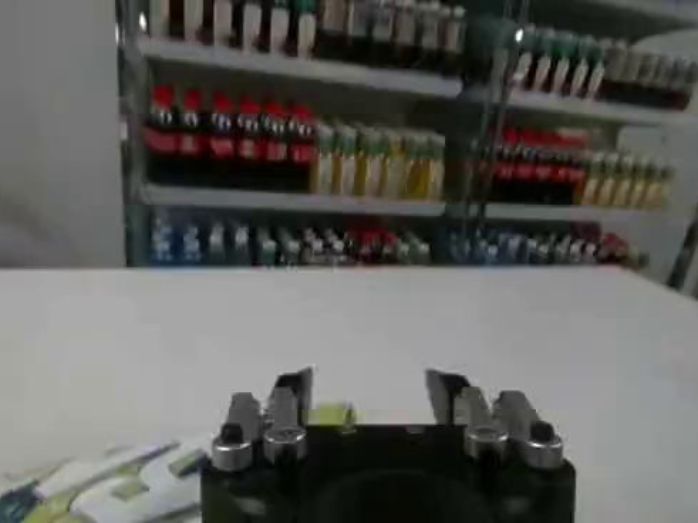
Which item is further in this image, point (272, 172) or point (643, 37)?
point (643, 37)

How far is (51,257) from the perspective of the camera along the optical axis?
1739mm

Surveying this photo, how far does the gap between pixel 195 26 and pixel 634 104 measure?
1493 millimetres

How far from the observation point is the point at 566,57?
4.910ft

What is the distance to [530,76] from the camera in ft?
4.922

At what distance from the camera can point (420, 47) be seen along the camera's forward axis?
1345 mm

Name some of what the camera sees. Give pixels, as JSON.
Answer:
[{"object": "green shirt", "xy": [331, 415]}]

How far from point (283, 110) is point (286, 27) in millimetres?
206

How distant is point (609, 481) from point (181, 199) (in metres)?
1.152

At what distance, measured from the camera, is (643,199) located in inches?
70.27

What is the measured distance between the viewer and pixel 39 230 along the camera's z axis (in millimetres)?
1694

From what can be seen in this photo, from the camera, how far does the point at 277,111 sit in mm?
1286

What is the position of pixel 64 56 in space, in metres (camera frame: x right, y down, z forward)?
(-0.936, -0.675, 1.528)

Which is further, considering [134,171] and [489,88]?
[489,88]

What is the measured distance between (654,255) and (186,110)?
232.6 centimetres

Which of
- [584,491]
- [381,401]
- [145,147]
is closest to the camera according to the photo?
[584,491]

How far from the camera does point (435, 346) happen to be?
476 mm

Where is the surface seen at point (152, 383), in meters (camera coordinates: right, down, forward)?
(-0.154, 0.095, 0.364)
